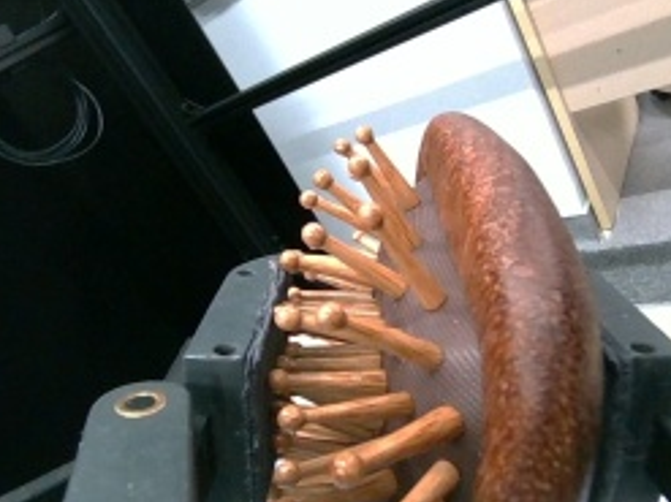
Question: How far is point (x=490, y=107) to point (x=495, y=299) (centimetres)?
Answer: 132.9 centimetres.

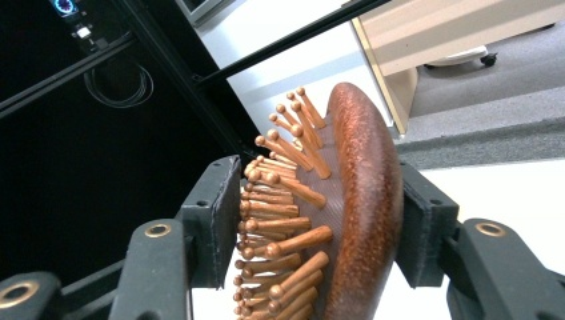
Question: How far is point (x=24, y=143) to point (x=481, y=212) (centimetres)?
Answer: 132.0 centimetres.

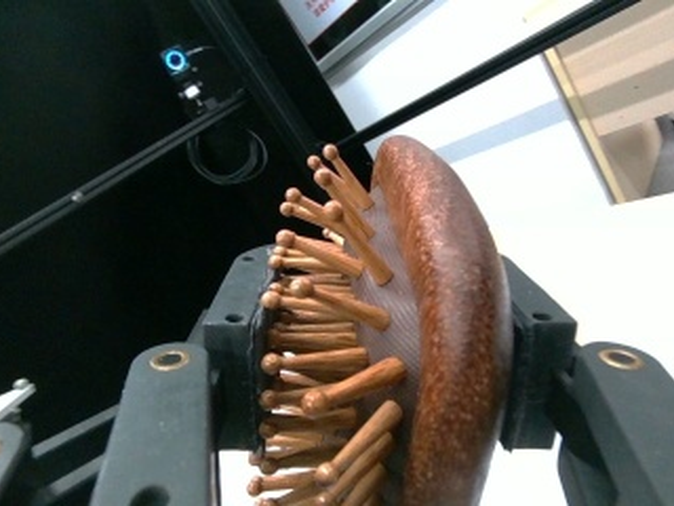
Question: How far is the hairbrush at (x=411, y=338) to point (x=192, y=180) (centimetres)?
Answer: 148.4 centimetres.

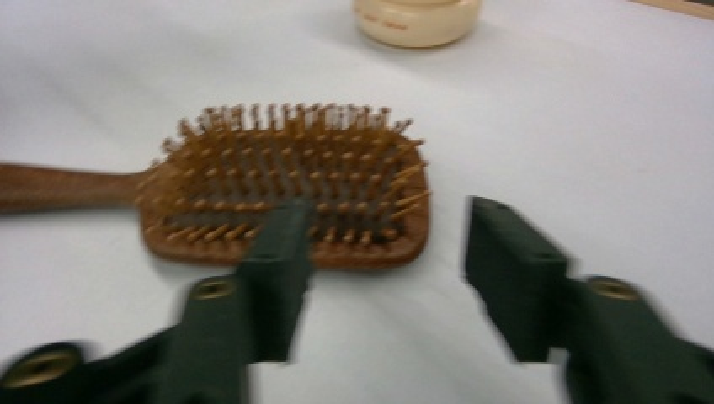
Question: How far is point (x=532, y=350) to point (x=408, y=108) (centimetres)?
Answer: 18.5 centimetres.

